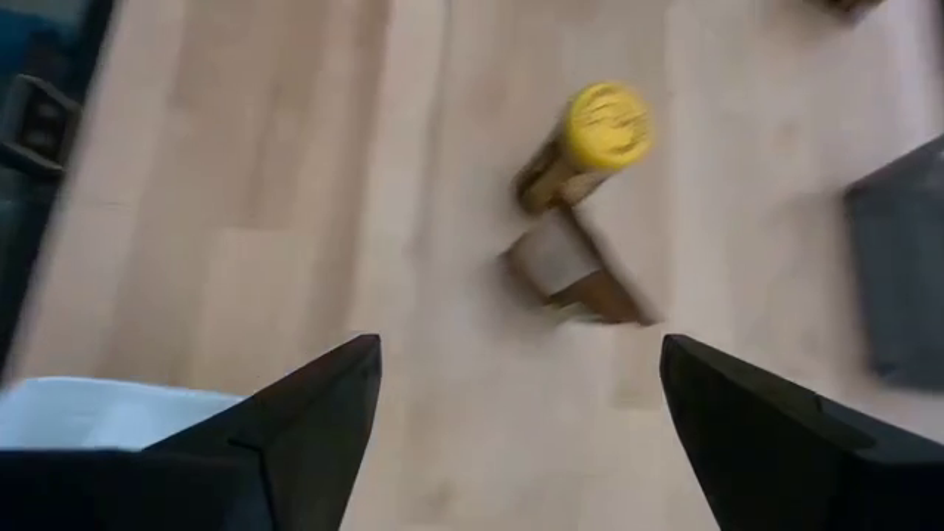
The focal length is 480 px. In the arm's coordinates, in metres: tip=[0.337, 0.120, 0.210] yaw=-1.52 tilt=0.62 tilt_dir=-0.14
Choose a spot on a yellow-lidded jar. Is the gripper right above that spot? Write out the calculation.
Yellow-lidded jar: at (601, 139)
Spot straight below the gripper: (446, 374)
Error right in the image ≈ 0.071 m
Error up in the image ≈ 0.119 m
Image right, in the arm's axes = (cos(yaw), sin(yaw)) = (cos(-1.52), sin(-1.52)) = (0.051, -0.999)
Image up, in the arm's axes = (-sin(yaw), cos(yaw)) = (0.999, 0.051)
Move = error right × image right + error up × image up = 0.071 × (0.051, -0.999) + 0.119 × (0.999, 0.051) = (0.123, -0.065) m
Goal = tip + move = (0.337, 0.120) + (0.123, -0.065) = (0.460, 0.055) m
Distance to move = √(0.123² + (-0.065)²) = 0.139 m
Lined up (within 0.02 m)? 0.139 ≥ 0.02, so no
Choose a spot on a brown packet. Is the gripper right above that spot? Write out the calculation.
Brown packet: at (555, 258)
Spot straight below the gripper: (446, 374)
Error right in the image ≈ 0.052 m
Error up in the image ≈ 0.060 m
Image right, in the arm's axes = (cos(yaw), sin(yaw)) = (cos(-1.52), sin(-1.52)) = (0.051, -0.999)
Image up, in the arm's axes = (-sin(yaw), cos(yaw)) = (0.999, 0.051)
Move = error right × image right + error up × image up = 0.052 × (0.051, -0.999) + 0.060 × (0.999, 0.051) = (0.063, -0.049) m
Goal = tip + move = (0.337, 0.120) + (0.063, -0.049) = (0.400, 0.071) m
Distance to move = √(0.063² + (-0.049)²) = 0.080 m
Lined up (within 0.02 m)? 0.080 ≥ 0.02, so no
